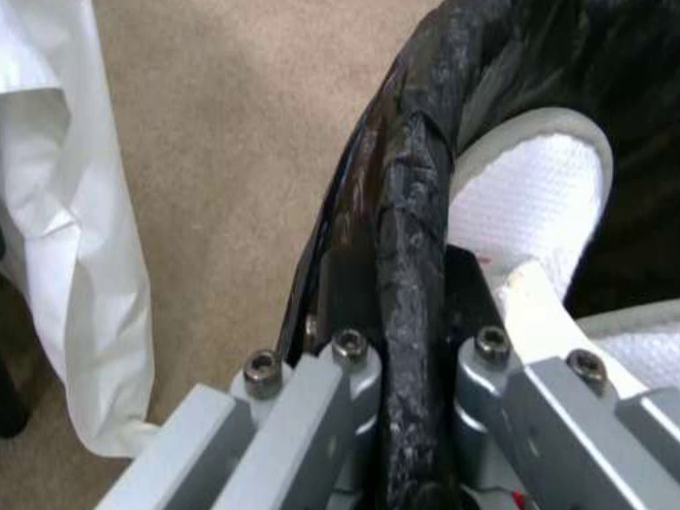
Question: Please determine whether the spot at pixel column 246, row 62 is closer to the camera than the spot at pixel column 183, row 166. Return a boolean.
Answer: false

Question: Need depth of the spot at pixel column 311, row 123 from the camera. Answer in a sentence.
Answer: Relative to the camera, the spot at pixel column 311, row 123 sits at a depth of 0.782 meters.

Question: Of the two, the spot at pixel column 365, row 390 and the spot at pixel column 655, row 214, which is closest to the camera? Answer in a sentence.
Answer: Of the spot at pixel column 365, row 390 and the spot at pixel column 655, row 214, the one in front from the camera's view is the spot at pixel column 365, row 390.

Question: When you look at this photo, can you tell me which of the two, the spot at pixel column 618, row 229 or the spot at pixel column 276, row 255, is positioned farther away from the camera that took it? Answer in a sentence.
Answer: Depth comparison of the spot at pixel column 618, row 229 and the spot at pixel column 276, row 255: the farther is the spot at pixel column 276, row 255.

